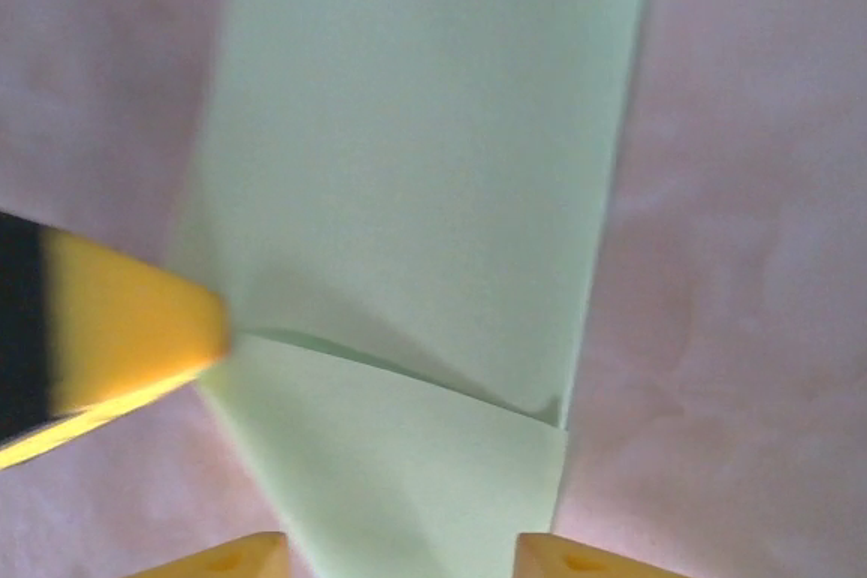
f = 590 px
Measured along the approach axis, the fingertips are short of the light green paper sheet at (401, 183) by 57 mm.
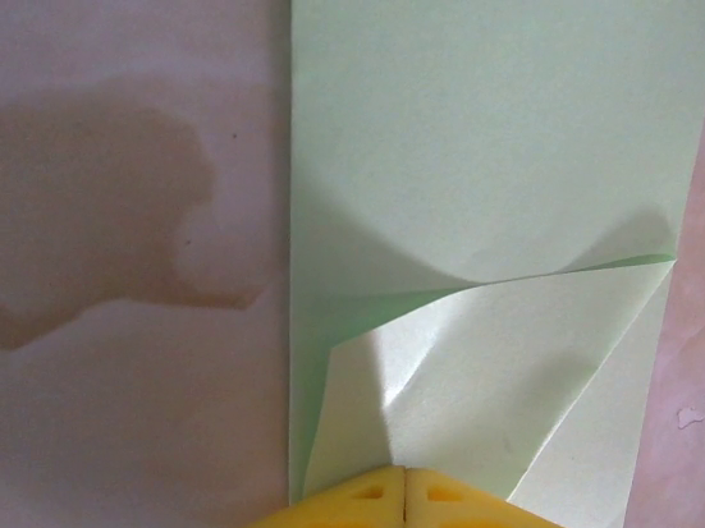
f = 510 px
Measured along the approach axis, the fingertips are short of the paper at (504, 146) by 21 mm.
